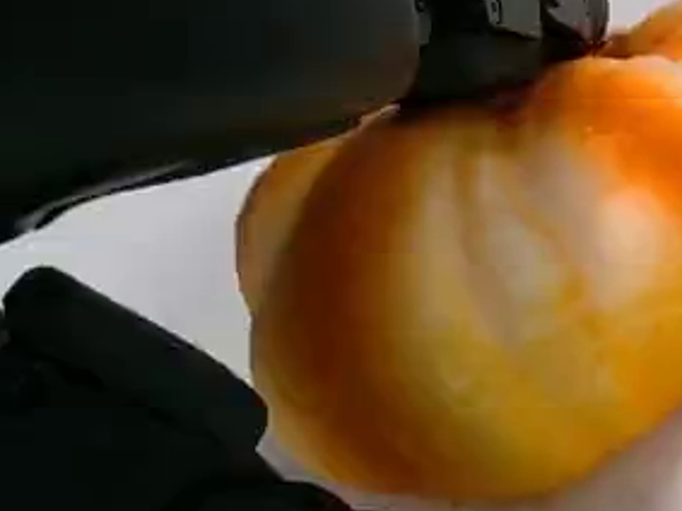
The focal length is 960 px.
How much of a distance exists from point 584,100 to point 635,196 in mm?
17

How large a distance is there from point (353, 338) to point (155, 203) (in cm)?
17.7

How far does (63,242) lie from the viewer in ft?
1.03

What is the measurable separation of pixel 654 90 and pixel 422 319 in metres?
0.05

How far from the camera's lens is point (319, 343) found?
0.455 feet

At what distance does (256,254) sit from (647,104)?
62 millimetres

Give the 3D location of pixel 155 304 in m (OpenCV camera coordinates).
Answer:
(-0.049, 0.014, 0.259)

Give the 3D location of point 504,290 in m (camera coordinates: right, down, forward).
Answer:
(0.022, 0.005, 0.127)

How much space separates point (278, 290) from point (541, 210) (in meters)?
0.04

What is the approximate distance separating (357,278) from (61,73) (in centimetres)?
7.5

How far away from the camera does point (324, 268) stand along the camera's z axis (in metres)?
0.14

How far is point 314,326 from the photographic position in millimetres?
139

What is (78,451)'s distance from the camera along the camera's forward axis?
0.09 metres

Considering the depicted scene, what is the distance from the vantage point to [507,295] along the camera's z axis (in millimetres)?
127

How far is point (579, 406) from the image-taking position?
12.8cm

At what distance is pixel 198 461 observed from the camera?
91 millimetres

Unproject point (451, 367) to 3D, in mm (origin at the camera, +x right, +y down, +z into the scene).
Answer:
(15, 15, 128)

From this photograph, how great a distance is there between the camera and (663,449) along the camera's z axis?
0.14m
